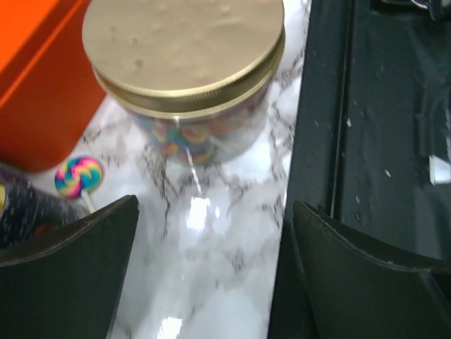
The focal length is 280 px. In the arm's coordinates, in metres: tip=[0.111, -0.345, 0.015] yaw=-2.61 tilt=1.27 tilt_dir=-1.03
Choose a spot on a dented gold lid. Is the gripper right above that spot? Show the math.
Dented gold lid: pixel (174, 58)
Going straight down, the gripper lands at: (215, 208)
Gap right in the picture ≈ -0.009 m
Gap up in the picture ≈ 0.038 m
Picture right, in the arm's axes = (cos(yaw), sin(yaw)) = (cos(-2.61), sin(-2.61)) = (-0.862, -0.507)
Picture up, in the arm's axes = (-sin(yaw), cos(yaw)) = (0.507, -0.862)
Move = gap right · picture right + gap up · picture up = -0.009 · (-0.862, -0.507) + 0.038 · (0.507, -0.862) = (0.027, -0.028) m
Goal = tip + move = (0.111, -0.345) + (0.027, -0.028) = (0.138, -0.373) m
Distance to move = √(0.027² + (-0.028)²) = 0.039 m
Lined up (within 0.02 m)? 0.039 ≥ 0.02, so no
